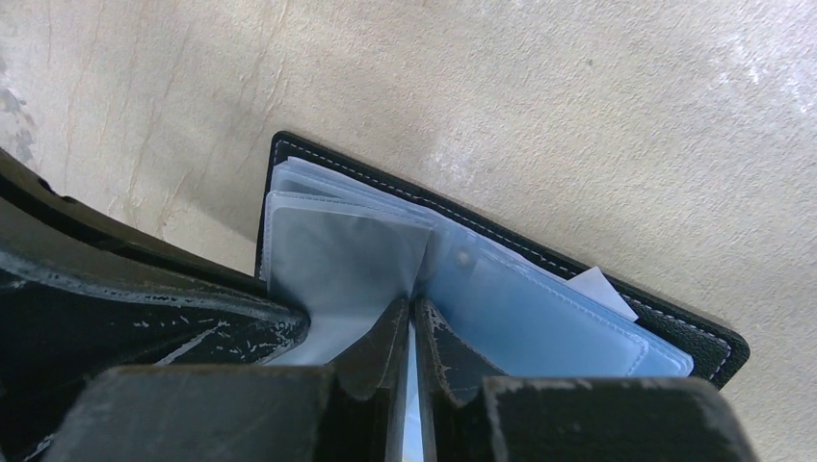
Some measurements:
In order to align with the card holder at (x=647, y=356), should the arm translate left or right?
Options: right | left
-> right
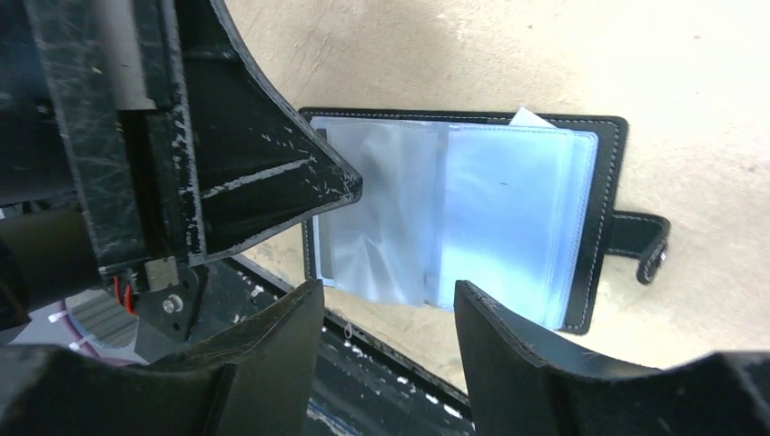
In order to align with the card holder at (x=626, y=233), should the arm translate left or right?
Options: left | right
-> right
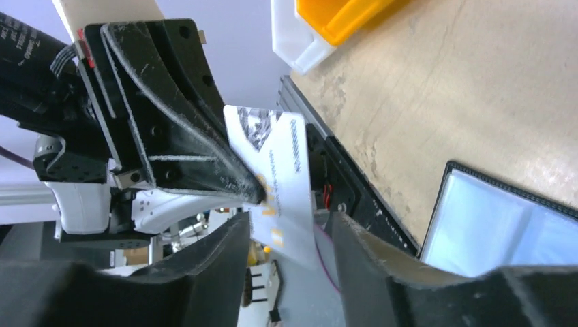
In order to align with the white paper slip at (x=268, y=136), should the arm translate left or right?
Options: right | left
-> left
